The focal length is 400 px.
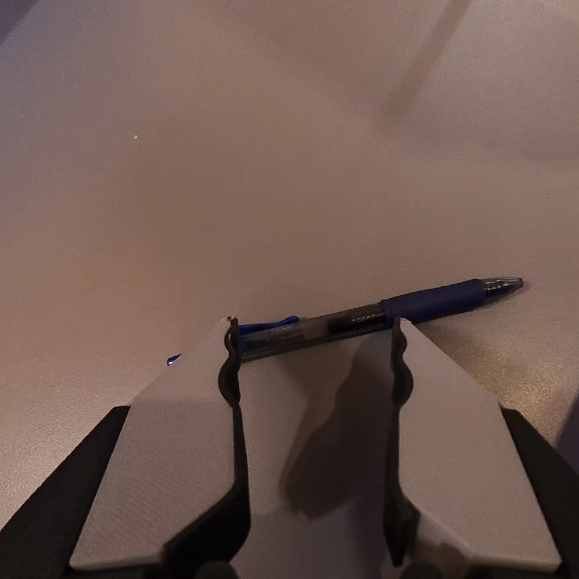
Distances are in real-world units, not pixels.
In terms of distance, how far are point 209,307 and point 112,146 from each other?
9.7cm

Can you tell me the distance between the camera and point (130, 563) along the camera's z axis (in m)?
0.056

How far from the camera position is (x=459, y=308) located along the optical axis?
0.499 feet

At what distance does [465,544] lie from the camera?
55mm

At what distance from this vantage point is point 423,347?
110 millimetres

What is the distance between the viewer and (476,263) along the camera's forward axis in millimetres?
163

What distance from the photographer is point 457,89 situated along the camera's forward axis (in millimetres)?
193

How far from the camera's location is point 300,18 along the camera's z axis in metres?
0.221

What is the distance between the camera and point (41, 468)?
162mm

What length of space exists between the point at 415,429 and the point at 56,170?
0.209m

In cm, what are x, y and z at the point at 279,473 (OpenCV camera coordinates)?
(-0.4, 7.3, 14.6)

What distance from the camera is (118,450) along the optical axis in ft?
0.256

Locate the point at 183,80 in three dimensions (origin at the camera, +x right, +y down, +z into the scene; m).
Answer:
(-0.050, -0.098, 0.219)

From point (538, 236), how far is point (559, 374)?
5.7 cm

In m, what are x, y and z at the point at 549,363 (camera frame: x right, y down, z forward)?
(0.100, 0.029, 0.144)

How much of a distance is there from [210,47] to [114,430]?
0.663 feet
